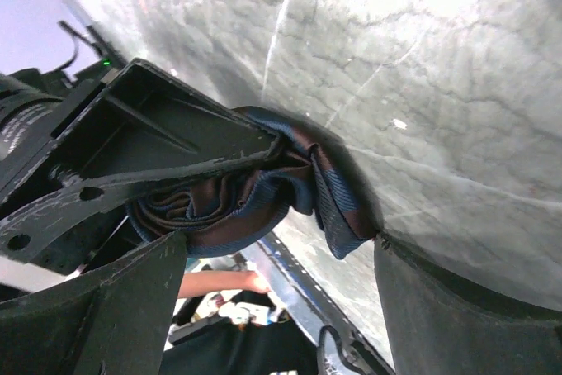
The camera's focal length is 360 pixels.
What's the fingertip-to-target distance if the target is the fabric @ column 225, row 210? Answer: 26 mm, roughly.
